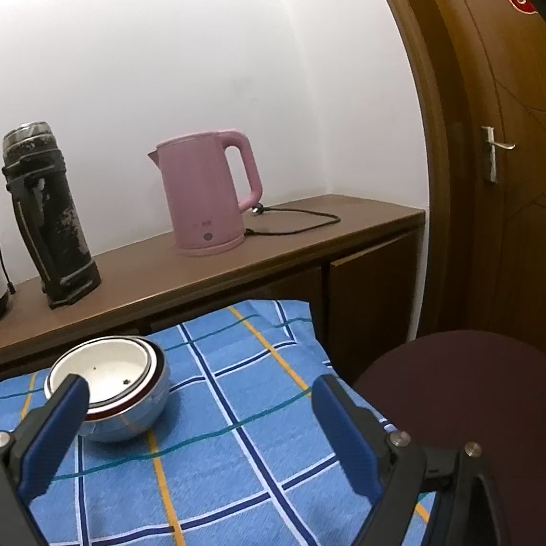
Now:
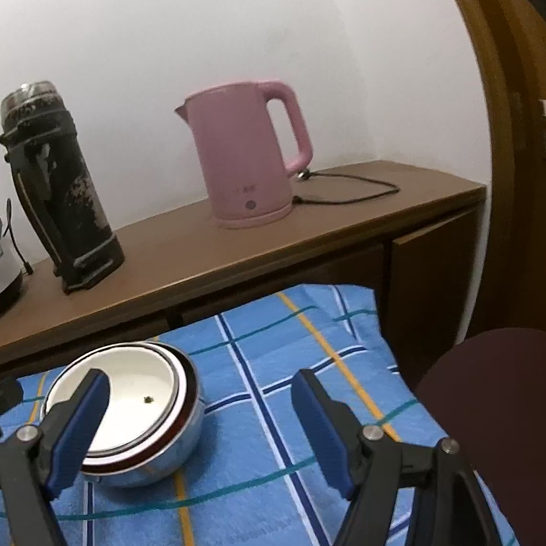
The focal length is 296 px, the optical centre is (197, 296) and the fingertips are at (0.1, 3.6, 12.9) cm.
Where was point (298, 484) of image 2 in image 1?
[243, 435]
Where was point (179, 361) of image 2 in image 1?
[150, 346]
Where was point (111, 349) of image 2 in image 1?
[97, 341]
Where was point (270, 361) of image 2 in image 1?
[221, 354]
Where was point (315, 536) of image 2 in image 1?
[259, 471]
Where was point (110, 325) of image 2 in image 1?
[89, 333]
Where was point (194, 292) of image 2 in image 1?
[160, 306]
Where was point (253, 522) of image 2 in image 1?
[210, 463]
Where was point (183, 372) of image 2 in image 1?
[154, 352]
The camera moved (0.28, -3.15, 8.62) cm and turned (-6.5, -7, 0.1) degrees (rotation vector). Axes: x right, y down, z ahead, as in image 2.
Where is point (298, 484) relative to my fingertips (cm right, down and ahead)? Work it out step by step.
Same point in image 1: (243, 435)
Lens distortion: too large to triangulate
Depth ≈ 16.4 cm
Right of the camera ≈ 6.9 cm
Down from the camera ≈ 12.8 cm
Offset = (right, down, depth) - fingertips = (6.9, 12.8, 16.4) - (0.1, 3.6, 12.9) = (6.8, 9.2, 3.5) cm
Between the fingers? no
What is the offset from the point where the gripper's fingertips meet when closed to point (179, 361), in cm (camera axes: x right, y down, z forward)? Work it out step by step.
Same point in image 1: (150, 346)
Lens distortion: small
With the camera's turn undone = (150, 346) rotated by (6.5, 7, -0.1) degrees = (187, 312)
Disparity in y = 312 - 361 = -49 px
Pixels from centre = 312 - 296 = 16 px
Depth = (focal length · move down - pixels from centre · move ahead) / disparity = (296 · (-3.15) - 16 · 8.62) / (-49) = (-932.4 - 137.92) / (-49) = -1070.32 / (-49) = 21.8 cm
Right of the camera = (x - centre x) · depth / focal length = (179 - 197) · 21.8 / 296 = -1.3 cm
Down from the camera = (y - centre y) · depth / focal length = (361 - 296) · 21.8 / 296 = 4.8 cm
Offset = (right, down, depth) - fingertips = (-1.3, 4.8, 21.8) - (0.1, 3.6, 12.9) = (-1.4, 1.2, 8.9) cm
Between the fingers? no
